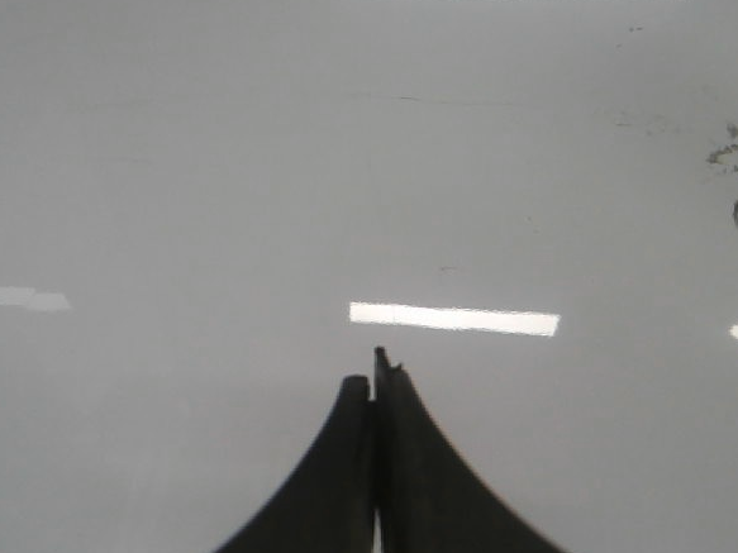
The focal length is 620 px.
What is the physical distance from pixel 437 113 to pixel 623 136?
0.337 feet

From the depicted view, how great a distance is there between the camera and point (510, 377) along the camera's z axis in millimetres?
333

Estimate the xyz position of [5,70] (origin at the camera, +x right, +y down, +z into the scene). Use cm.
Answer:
(-21.8, -12.4, 37.3)

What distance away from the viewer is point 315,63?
36.1 cm

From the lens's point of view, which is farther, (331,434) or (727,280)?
(727,280)

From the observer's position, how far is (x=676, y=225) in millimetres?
335

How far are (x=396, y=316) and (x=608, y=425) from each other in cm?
12.2

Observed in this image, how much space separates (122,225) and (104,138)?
0.054 meters

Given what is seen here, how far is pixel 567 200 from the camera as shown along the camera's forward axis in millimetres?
341

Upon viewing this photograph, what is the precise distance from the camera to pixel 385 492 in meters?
0.092

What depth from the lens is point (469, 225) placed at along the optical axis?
1.127ft

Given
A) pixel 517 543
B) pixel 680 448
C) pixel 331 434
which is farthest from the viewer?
pixel 680 448

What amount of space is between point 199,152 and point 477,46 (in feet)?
0.565

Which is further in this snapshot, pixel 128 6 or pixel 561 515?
pixel 128 6

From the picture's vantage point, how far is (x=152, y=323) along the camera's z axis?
1.143 feet

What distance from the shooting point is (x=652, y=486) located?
0.322 metres

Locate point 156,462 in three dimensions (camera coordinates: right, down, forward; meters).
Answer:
(-0.113, 0.099, 0.339)
